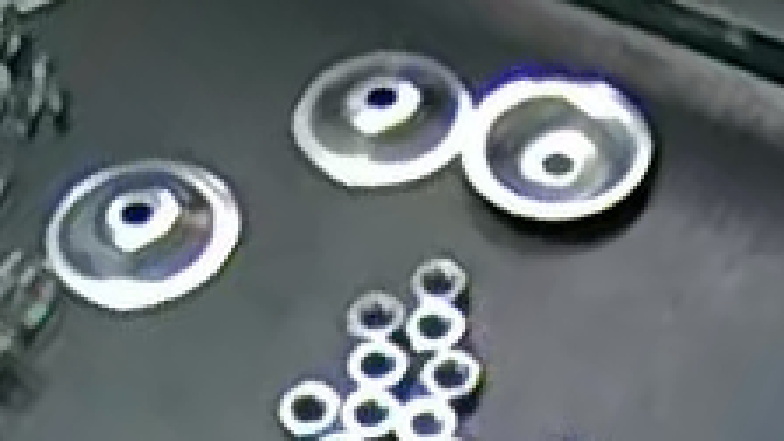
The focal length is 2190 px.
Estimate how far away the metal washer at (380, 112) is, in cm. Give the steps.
Edges: (291, 113), (468, 113)
Actual span ~ 3.4 cm
Span in pixels = 468 - 291 = 177 px
Distance from the camera = focal length * actual span / span in pixels = 2190 * 3.4 / 177 = 42.1 cm
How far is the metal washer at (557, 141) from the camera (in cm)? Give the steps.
Edges: (459, 149), (656, 149)
Actual span ~ 3.7 cm
Span in pixels = 656 - 459 = 197 px
Distance from the camera = focal length * actual span / span in pixels = 2190 * 3.7 / 197 = 41.1 cm
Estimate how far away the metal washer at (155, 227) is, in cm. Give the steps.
Edges: (43, 237), (241, 236)
Actual span ~ 3.6 cm
Span in pixels = sqrt((241 - 43)**2 + (237 - 236)**2) = 198 px
Distance from the camera = focal length * actual span / span in pixels = 2190 * 3.6 / 198 = 39.8 cm
